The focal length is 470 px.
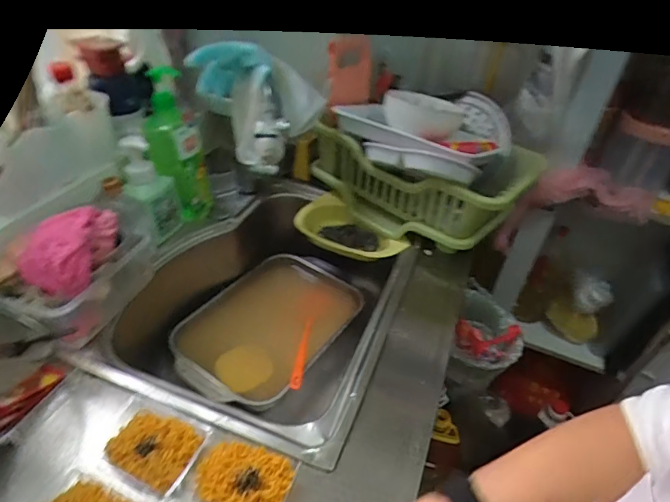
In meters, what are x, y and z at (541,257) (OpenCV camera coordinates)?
(0.490, 0.015, 1.103)

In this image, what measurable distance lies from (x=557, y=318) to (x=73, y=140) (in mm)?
1146

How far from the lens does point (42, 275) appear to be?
587mm

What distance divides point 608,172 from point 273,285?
715 mm

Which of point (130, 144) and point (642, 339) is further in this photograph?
point (642, 339)

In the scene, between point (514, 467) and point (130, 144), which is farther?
point (130, 144)

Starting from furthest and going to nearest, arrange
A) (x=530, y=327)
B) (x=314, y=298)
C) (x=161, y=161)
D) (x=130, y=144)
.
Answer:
(x=530, y=327) → (x=314, y=298) → (x=161, y=161) → (x=130, y=144)

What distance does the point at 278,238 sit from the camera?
107.1cm

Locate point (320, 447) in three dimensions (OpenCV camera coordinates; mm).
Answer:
(-17, 238, 562)

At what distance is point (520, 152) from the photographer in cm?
92.1

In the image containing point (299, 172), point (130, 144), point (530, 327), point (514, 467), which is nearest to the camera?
point (514, 467)

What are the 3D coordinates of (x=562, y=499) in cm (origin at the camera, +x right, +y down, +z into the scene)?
(15.4, 16.8, 31.4)

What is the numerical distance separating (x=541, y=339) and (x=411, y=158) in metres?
0.721

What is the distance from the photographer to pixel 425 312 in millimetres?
887

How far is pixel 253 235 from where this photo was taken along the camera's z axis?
41.67 inches

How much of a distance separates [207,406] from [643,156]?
0.901m

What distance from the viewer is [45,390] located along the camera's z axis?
1.876 feet

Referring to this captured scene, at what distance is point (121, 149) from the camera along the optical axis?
0.766m

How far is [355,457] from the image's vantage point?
155.7 cm

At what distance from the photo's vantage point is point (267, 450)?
54.9 centimetres

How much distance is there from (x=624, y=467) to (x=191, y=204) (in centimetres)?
76.8

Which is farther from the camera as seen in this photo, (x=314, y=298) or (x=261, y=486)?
(x=314, y=298)

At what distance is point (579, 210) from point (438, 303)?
1.273 feet
